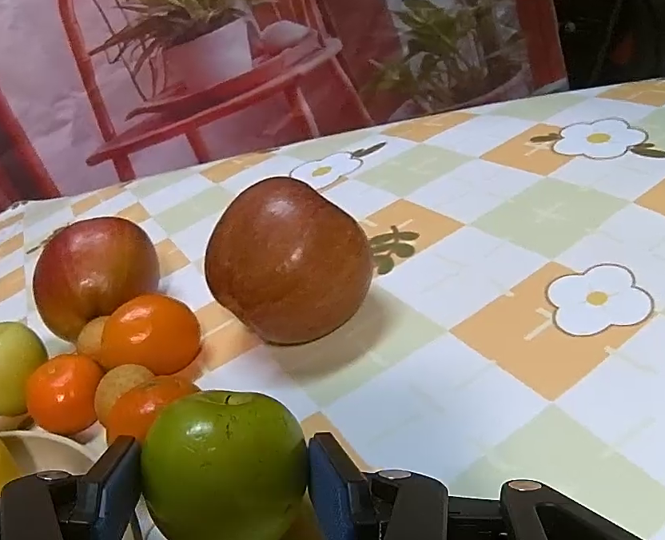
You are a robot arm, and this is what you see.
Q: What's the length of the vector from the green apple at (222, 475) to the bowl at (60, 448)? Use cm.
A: ~11.7 cm
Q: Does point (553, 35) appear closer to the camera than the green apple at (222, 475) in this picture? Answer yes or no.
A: No.
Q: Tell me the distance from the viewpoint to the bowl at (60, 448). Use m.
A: It's roughly 0.201 m from the lens.
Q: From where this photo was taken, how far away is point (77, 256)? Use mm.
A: 294 mm.
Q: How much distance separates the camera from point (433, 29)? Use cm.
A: That's 114.1 cm.
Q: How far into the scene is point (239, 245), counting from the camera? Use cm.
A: Maybe 24.1 cm.
